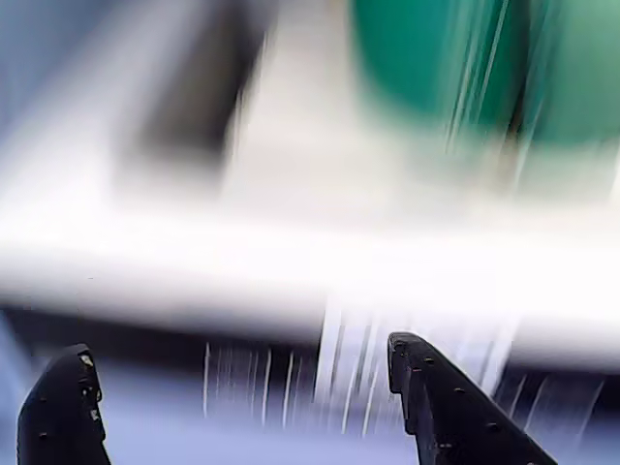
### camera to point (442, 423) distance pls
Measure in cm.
Approx. 9.6 cm

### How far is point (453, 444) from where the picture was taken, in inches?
Approx. 3.6 in

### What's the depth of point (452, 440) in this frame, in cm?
Approx. 9.2 cm

